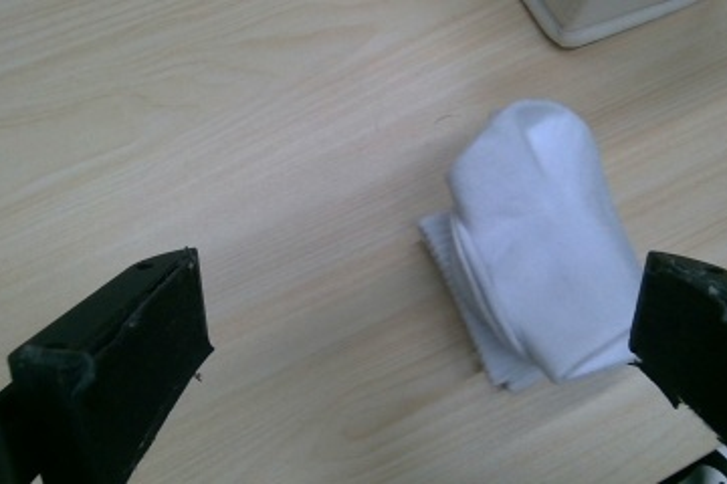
<question>Does the white cloth fit in 4 inches of space side to side? Reply YES or NO.</question>
<answer>YES</answer>
